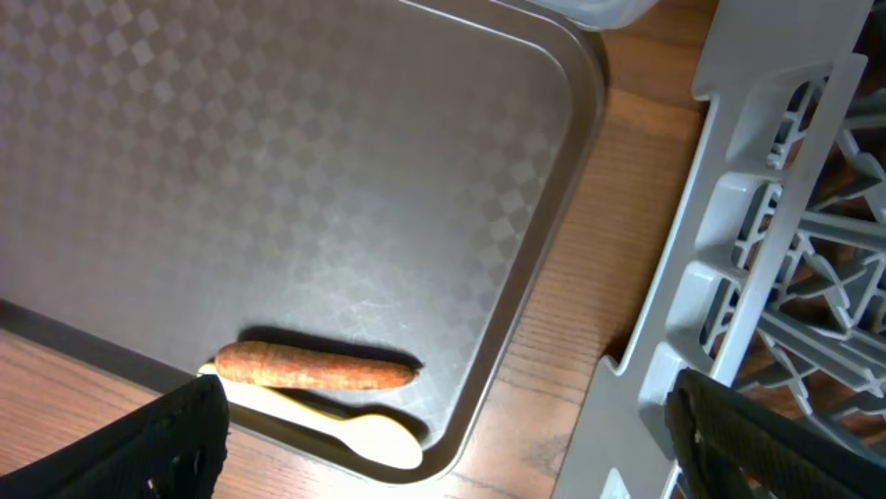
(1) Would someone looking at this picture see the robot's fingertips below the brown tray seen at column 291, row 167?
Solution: Yes.
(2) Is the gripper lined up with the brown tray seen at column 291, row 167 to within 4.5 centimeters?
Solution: no
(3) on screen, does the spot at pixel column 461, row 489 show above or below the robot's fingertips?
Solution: In the picture, the spot at pixel column 461, row 489 is below the robot's fingertips.
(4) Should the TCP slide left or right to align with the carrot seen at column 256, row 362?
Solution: Easy: left.
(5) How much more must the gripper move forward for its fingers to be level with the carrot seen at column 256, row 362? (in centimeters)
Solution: The carrot seen at column 256, row 362: 15 centimeters.
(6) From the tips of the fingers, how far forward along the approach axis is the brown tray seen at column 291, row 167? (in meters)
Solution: Approximately 0.20 meters.
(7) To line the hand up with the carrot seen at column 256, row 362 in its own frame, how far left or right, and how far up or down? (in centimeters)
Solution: It's 11 centimeters left and 11 centimeters down in the gripper's frame.
